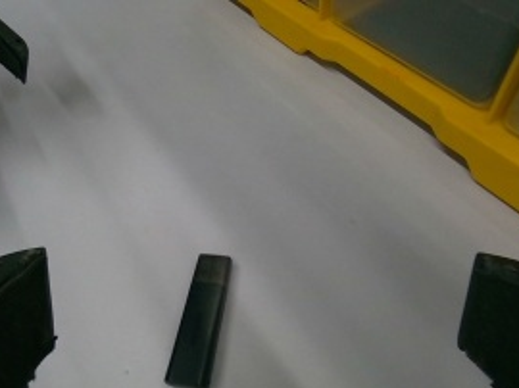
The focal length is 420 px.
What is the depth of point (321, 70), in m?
0.273
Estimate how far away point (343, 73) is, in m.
0.268
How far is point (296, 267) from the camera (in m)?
0.196
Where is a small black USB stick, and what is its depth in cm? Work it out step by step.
Position in the image: (197, 335)
Edges: (186, 386), (218, 256)
Apparent size = √((218 − 186)² + (386 − 256)²) = 134 px
Physical size ≈ 6.0 cm
Depth = focal length × physical size / apparent size = 420 × 6.0 / 134 = 18.8 cm
